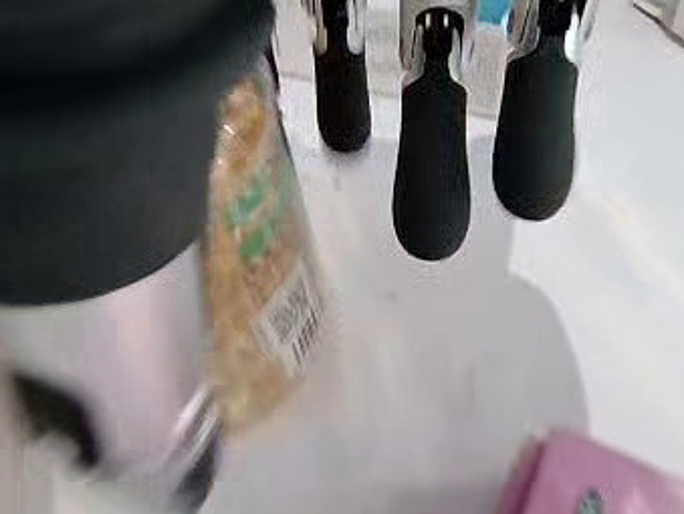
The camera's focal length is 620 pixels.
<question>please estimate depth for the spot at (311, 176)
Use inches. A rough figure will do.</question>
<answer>7</answer>
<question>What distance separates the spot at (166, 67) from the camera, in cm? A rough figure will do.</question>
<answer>4</answer>
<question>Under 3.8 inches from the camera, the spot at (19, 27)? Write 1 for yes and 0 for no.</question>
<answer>1</answer>
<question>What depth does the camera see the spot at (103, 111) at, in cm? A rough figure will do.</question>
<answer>4</answer>
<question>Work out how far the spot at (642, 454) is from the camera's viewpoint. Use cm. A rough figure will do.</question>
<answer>12</answer>
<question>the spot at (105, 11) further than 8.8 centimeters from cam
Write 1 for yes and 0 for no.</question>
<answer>0</answer>
